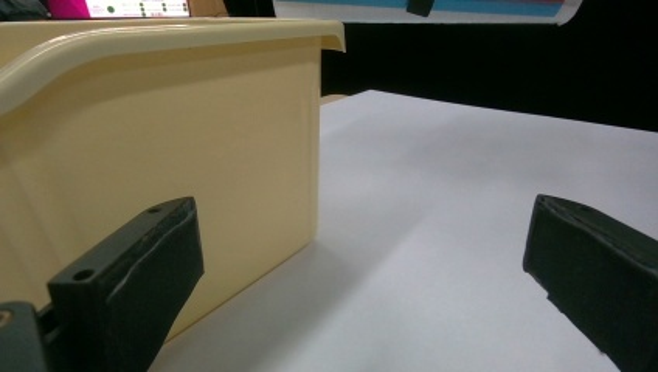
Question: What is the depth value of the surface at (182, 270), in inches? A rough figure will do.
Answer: It's 3 in away.

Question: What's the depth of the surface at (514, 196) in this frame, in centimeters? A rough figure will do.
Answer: The surface at (514, 196) sits about 33 cm away.

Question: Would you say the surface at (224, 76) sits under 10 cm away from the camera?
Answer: No

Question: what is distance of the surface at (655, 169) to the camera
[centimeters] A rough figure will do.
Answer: Approximately 38 cm.

